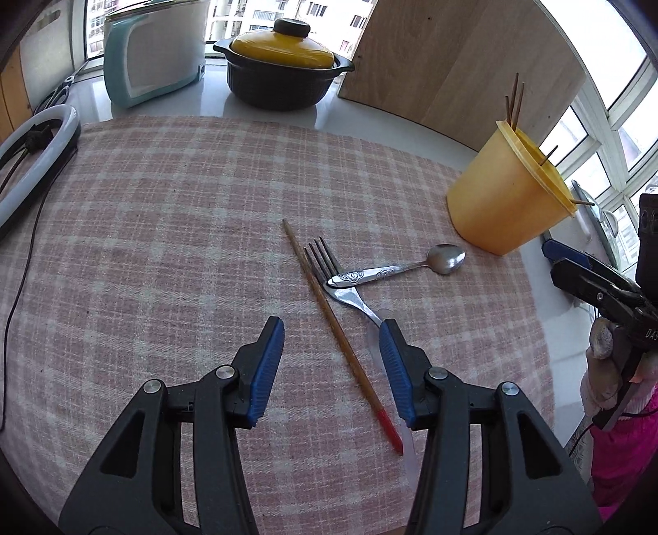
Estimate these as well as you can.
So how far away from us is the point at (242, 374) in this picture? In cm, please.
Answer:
7.5 cm
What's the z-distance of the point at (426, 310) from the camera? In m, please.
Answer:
0.223 m
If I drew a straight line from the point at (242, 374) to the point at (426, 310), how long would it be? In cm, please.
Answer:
19.1 cm
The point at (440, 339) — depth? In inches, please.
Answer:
8.4 in
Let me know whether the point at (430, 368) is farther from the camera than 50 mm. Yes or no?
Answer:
Yes
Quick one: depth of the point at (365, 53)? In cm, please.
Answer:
30.2 cm
